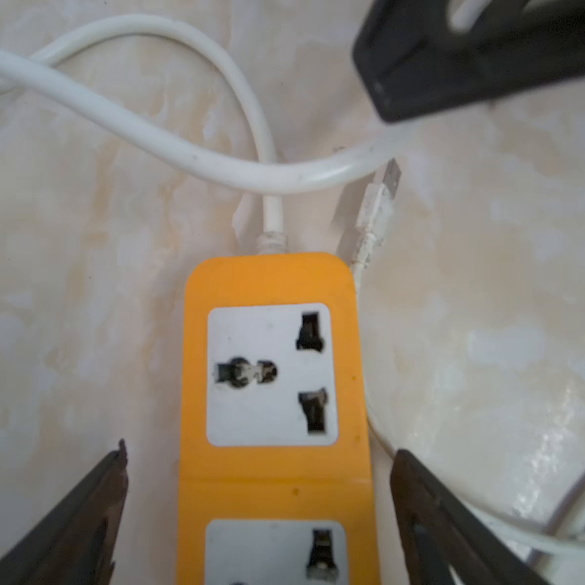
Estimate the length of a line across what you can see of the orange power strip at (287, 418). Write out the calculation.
Real span ≈ 4.8 cm
Edge pixels: (181, 418), (366, 418)
Span in pixels = 366 − 181 = 185 px
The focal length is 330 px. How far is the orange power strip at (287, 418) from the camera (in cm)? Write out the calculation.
Distance = focal length × real span / span in pixels = 330 × 4.8 / 185 = 8.6 cm
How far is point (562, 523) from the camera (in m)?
0.098
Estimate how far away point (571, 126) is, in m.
0.126
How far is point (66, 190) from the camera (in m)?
0.144
